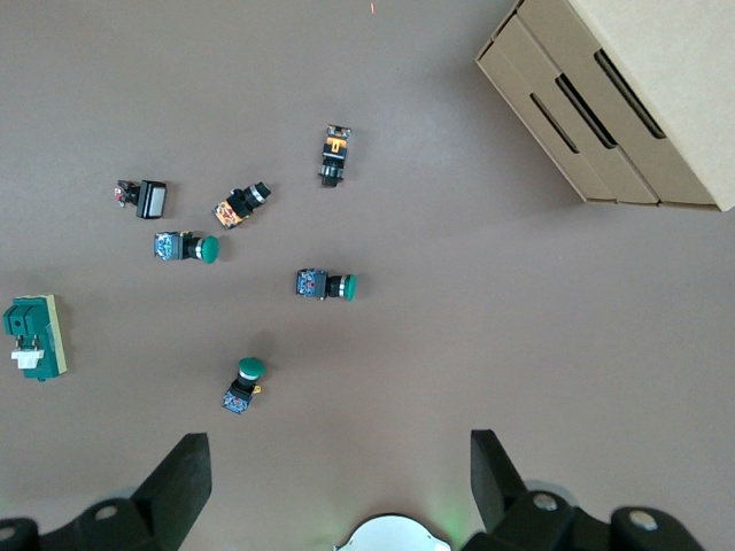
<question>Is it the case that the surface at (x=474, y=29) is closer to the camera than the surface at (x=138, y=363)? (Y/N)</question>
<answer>Y</answer>
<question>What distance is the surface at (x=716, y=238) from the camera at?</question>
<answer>Approximately 61.0 cm</answer>
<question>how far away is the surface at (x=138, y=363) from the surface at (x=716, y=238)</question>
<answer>Approximately 85.1 cm</answer>
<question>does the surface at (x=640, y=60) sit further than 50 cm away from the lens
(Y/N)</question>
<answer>N</answer>
